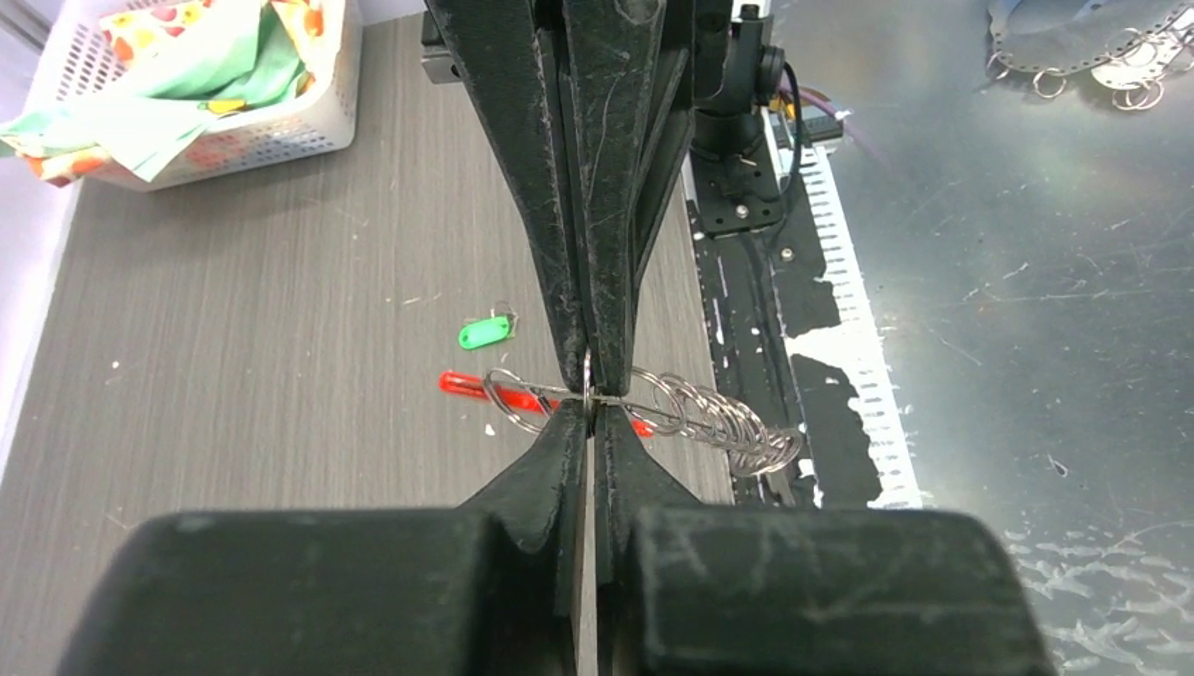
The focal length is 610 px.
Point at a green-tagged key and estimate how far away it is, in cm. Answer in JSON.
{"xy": [486, 331], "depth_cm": 54.2}
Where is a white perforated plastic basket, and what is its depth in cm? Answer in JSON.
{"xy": [304, 127], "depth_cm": 59.6}
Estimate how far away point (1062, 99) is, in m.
0.510
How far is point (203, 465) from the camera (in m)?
0.558
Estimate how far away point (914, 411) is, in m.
0.448
